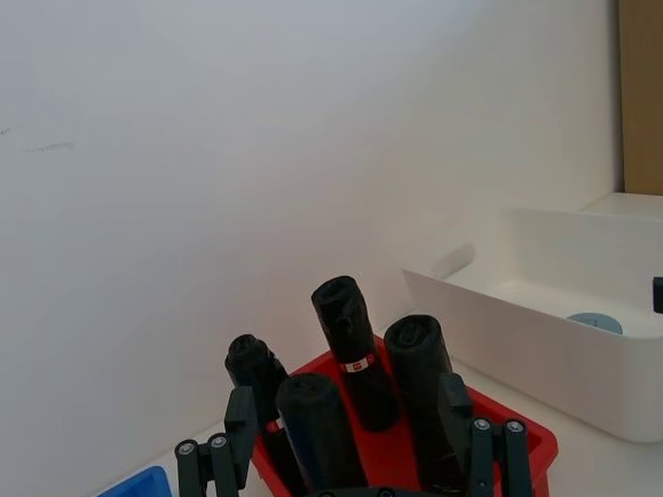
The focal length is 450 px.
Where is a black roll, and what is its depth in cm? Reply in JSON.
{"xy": [338, 299], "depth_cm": 39.1}
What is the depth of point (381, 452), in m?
0.429
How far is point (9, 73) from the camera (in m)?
0.391
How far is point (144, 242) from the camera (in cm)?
46.6
